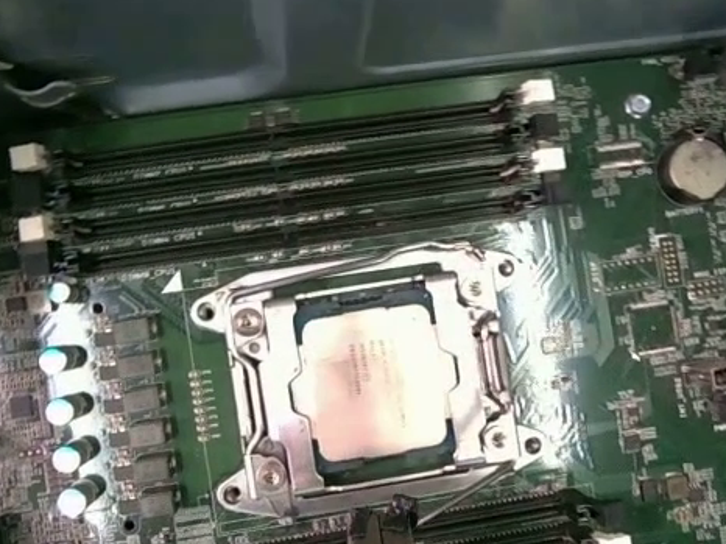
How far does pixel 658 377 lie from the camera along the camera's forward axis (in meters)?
0.20

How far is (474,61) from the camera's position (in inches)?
7.74

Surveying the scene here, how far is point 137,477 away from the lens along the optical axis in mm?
177

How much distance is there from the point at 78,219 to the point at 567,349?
15.7 cm

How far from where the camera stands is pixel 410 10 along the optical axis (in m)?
0.16

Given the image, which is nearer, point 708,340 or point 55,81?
point 55,81

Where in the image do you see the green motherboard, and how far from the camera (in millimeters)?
(655,384), 202 millimeters

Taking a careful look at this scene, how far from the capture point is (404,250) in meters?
0.19

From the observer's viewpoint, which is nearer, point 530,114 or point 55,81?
point 55,81

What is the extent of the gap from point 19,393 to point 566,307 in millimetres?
173

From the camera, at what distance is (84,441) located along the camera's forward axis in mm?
181

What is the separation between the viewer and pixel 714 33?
20.4 centimetres

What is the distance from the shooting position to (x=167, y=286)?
188 mm

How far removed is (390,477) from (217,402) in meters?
0.06

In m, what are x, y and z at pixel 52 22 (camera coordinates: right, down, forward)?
(-0.070, -0.056, 0.138)

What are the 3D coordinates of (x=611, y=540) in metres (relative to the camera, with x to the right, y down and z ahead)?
(0.072, 0.078, 0.177)

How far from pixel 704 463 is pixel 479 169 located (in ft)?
0.40
